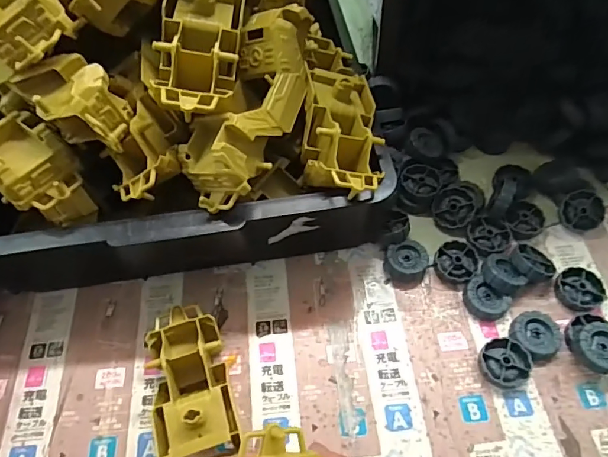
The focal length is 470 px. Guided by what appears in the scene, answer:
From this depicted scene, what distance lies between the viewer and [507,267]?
1.379ft

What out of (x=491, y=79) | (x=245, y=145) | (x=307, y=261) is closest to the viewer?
(x=245, y=145)

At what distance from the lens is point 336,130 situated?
351 mm

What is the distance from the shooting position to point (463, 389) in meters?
0.377

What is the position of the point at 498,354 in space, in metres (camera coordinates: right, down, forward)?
(0.158, 0.102, 0.383)

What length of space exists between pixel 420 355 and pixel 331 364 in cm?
7.5

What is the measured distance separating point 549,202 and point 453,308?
15.4 cm

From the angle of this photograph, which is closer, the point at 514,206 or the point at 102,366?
the point at 102,366

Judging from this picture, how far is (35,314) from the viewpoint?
418 millimetres

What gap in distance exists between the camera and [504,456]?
34.9 cm

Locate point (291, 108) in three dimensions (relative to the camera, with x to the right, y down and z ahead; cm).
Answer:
(-1.0, -9.2, 36.3)

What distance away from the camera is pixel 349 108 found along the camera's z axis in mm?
379

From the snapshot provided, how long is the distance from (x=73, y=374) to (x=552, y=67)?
52.9 cm

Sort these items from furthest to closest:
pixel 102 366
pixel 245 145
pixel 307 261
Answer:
pixel 307 261
pixel 102 366
pixel 245 145

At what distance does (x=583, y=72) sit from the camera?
0.467 metres

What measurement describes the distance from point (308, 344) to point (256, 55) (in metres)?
0.239

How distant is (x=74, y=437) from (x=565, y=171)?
500 millimetres

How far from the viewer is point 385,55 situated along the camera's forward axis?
1.514ft

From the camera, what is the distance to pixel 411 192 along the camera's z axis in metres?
0.460

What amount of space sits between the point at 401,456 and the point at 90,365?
260 mm

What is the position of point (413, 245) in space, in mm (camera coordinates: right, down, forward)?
(101, 16, 434)

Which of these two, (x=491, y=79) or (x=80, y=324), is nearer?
(x=80, y=324)
